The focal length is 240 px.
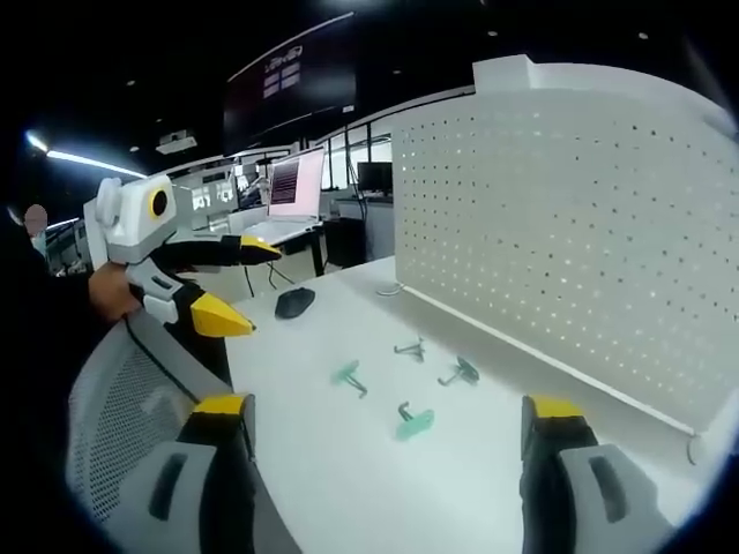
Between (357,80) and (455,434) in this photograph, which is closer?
(455,434)

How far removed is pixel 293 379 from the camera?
298 millimetres

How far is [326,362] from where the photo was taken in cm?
32.9

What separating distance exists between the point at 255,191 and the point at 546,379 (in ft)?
16.264

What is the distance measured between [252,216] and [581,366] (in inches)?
154.07

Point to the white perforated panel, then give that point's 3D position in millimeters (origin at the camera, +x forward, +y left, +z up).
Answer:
[577,219], at (213, -227, 74)

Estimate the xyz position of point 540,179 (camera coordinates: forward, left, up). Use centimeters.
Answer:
(23.5, -19.3, 12.8)

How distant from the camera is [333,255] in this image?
2.829m

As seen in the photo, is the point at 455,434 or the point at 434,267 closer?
the point at 455,434

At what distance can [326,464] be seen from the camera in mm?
187

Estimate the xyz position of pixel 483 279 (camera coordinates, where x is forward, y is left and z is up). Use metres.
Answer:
(0.360, -0.155, 0.005)

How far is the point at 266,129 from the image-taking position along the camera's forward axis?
0.588 m

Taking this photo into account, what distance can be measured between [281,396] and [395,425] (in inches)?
5.84

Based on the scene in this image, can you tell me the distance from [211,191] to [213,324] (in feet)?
18.920

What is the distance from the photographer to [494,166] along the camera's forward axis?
28.2 centimetres

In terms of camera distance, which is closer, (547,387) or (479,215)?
(547,387)

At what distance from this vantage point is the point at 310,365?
32.4cm

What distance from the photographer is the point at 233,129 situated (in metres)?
0.631
